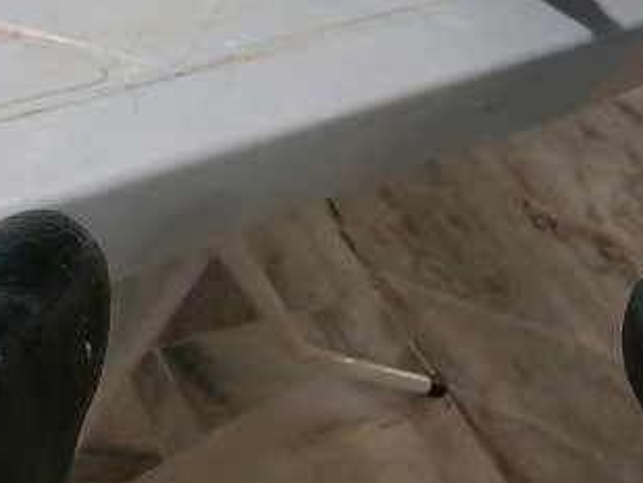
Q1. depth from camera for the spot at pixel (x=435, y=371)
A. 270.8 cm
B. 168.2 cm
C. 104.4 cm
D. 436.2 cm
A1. C

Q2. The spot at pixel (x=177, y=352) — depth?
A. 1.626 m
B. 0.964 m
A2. B

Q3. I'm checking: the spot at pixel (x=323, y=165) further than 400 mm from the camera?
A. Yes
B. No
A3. B

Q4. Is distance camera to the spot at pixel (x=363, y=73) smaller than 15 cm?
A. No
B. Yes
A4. A

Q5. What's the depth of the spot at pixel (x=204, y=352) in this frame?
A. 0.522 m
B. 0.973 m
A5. B

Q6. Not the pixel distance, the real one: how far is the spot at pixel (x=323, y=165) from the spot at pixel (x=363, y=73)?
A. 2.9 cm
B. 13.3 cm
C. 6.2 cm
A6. A

